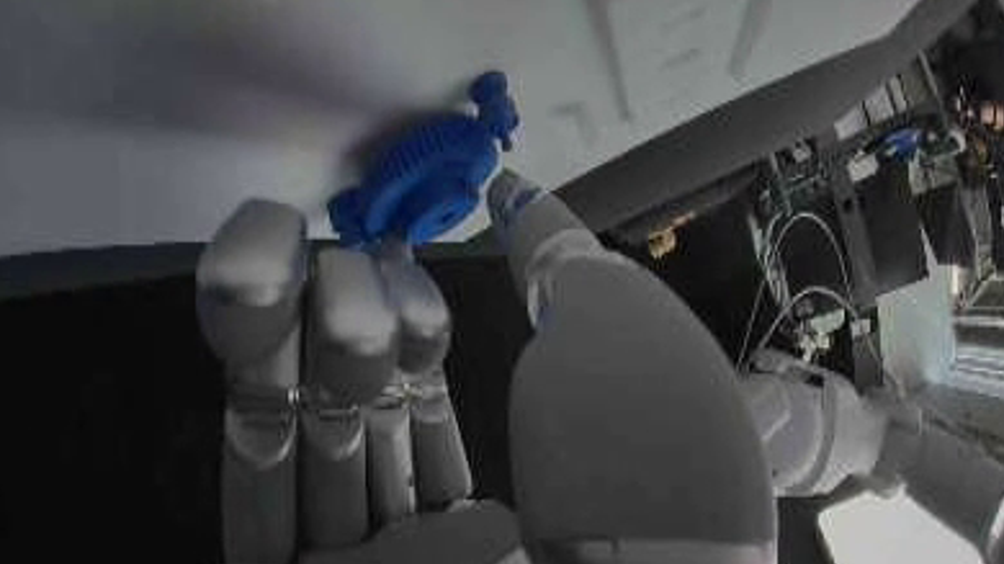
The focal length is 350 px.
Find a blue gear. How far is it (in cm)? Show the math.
Position in the image: (431, 178)
Opposite edges: (404, 134), (467, 215)
Span in the image = sqrt((467 - 404)**2 + (215 - 134)**2) = 103 px
Real span ~ 3.4 cm
Depth = focal length * real span / span in the image = 350 * 3.4 / 103 = 11.6 cm
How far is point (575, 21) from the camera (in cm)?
9.3
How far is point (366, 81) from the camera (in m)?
0.089
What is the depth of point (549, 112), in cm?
14.5
